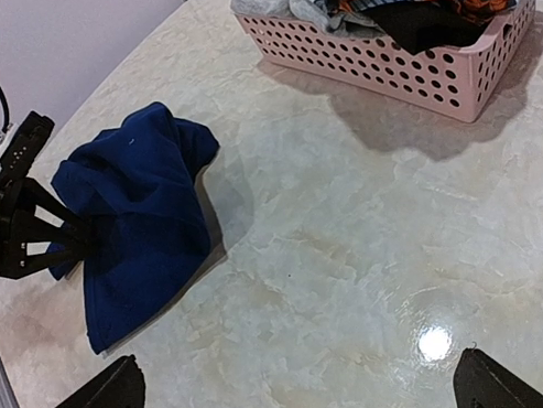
In an upside-down mirrored copy of this picture, flipped only top to bottom, which half holds the navy garment @ (129, 180): left or right?
left

Within the frame, could more equal-width items be lined up side by side to the left of the navy garment @ (129, 180) than to its right?
no

